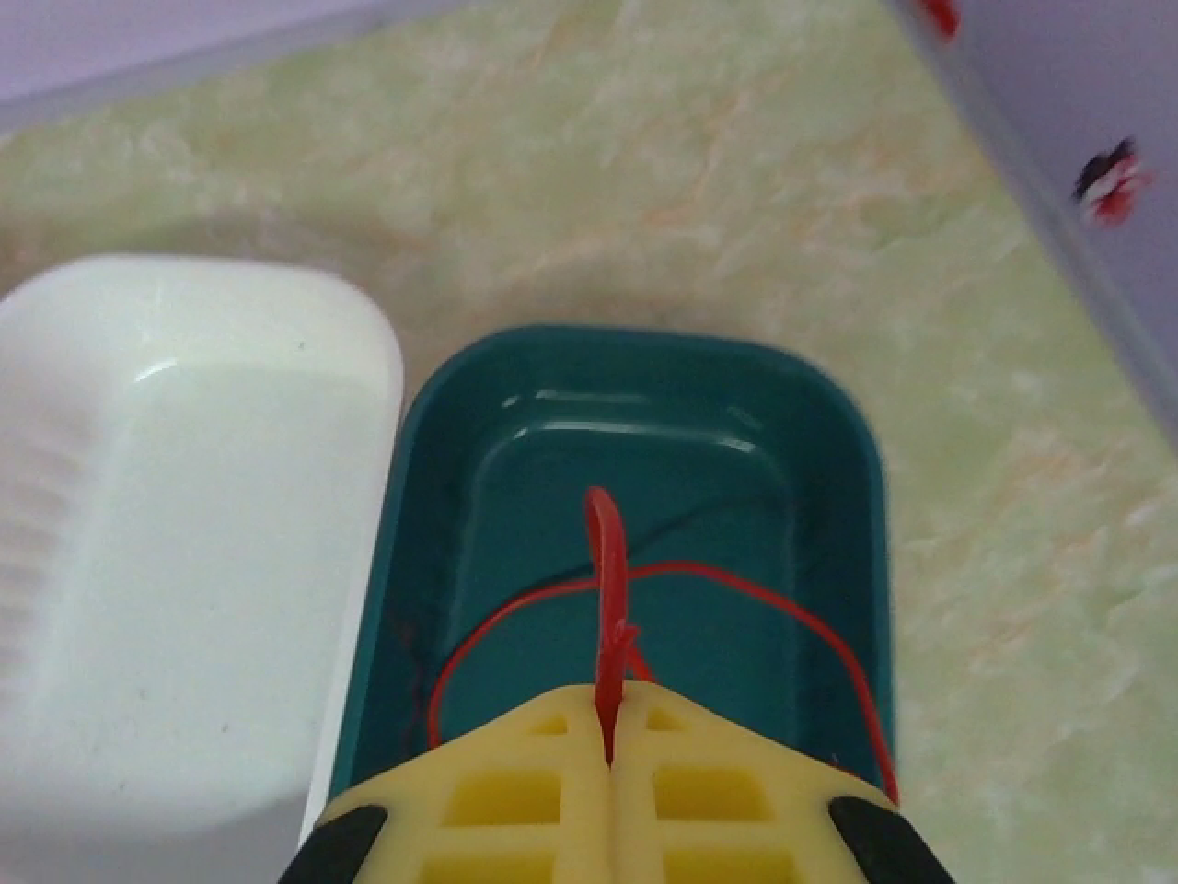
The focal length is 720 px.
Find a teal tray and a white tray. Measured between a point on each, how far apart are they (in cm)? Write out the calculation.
Teal tray: at (733, 459), depth: about 30.1 cm
White tray: at (203, 409), depth: about 31.3 cm
Gap across the image: about 23.1 cm
Depth gap = 31.3 - 30.1 = 1.2 cm
Distance = sqrt(gap across the image^2 + depth gap^2) = sqrt(23.1^2 + 1.2^2) = 23.1 cm
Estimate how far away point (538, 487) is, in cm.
30.0
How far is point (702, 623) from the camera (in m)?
0.283
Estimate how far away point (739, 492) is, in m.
0.298
